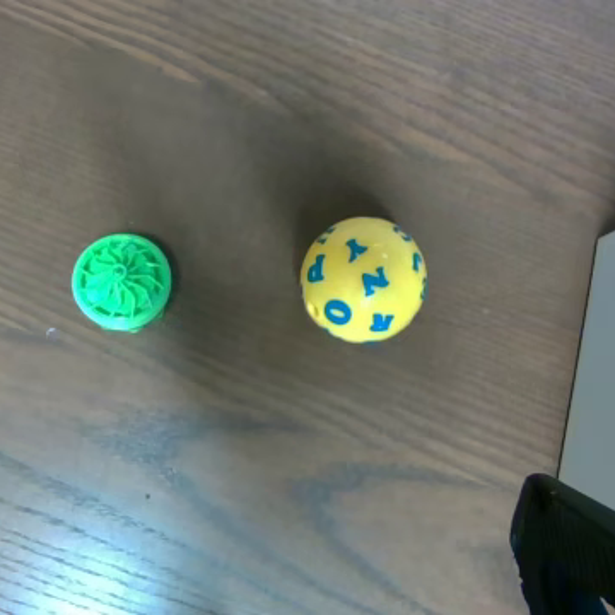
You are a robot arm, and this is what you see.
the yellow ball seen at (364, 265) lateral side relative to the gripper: right
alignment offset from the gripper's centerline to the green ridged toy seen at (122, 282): 0.062m left, 0.043m down
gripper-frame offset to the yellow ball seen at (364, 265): 0.059m right, 0.026m down, 0.175m forward
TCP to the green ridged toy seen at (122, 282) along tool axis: 0.193m
